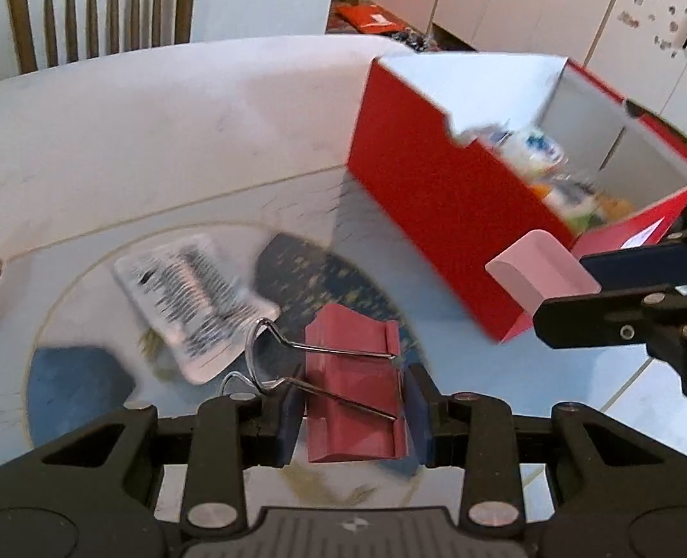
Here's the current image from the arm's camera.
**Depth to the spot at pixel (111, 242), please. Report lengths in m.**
0.313 m

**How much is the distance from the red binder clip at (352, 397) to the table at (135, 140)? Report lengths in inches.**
13.8 in

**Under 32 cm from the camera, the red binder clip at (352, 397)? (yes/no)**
yes

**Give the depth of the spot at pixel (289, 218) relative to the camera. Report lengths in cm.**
36.1 cm

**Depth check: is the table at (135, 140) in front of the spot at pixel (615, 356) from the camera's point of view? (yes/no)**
no

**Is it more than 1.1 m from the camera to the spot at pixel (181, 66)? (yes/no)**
no

